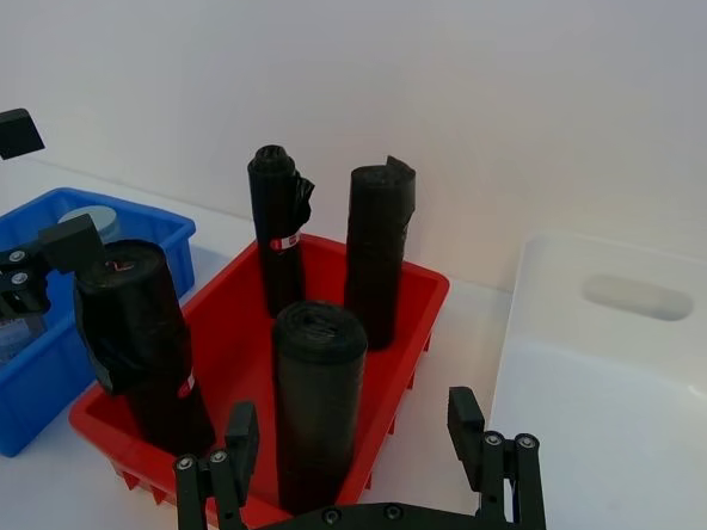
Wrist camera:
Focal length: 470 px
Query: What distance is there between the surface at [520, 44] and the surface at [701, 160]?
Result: 16.8 cm
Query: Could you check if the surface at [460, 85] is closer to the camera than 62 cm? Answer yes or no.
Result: yes
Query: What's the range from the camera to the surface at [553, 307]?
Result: 41.4 cm
